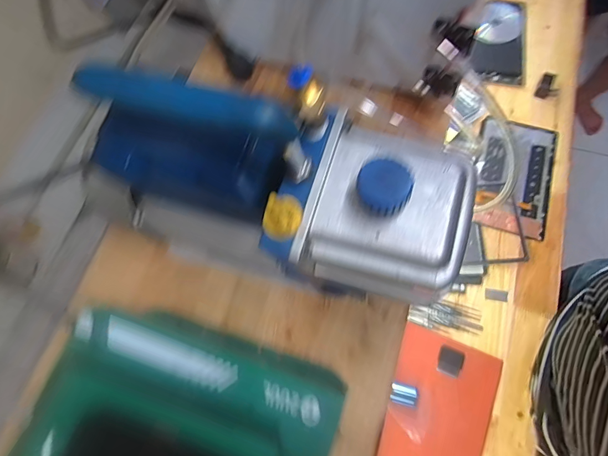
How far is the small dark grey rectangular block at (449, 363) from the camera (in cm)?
61.3
